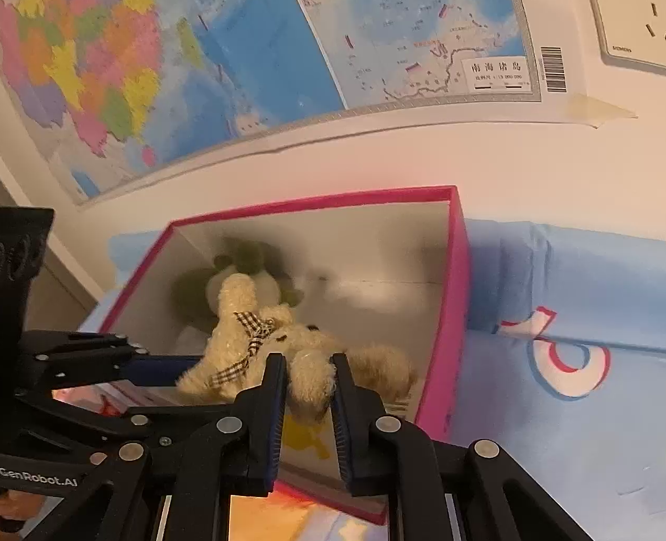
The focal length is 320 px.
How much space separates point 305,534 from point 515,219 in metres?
0.25

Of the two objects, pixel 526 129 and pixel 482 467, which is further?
pixel 526 129

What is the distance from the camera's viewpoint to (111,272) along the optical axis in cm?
89.4

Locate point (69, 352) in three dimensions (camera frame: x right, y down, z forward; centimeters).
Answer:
(-14.4, 4.5, 12.9)

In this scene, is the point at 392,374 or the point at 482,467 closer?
the point at 482,467

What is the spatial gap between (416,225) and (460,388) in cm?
11.4

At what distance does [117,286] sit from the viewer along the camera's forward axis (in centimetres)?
51.9

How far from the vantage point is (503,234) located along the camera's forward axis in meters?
0.20

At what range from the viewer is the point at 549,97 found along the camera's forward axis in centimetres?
13.7

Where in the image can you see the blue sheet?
(593, 331)

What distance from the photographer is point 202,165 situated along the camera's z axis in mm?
316

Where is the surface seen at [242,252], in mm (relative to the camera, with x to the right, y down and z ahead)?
(-76, -15, 264)

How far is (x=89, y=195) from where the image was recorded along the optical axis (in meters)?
0.52

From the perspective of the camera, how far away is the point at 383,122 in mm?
205

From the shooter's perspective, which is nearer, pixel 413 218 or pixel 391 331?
pixel 413 218

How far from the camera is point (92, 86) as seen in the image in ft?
0.90

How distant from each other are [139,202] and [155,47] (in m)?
0.29

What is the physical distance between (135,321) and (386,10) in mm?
332

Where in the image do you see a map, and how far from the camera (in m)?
[200,17], 0.178 m
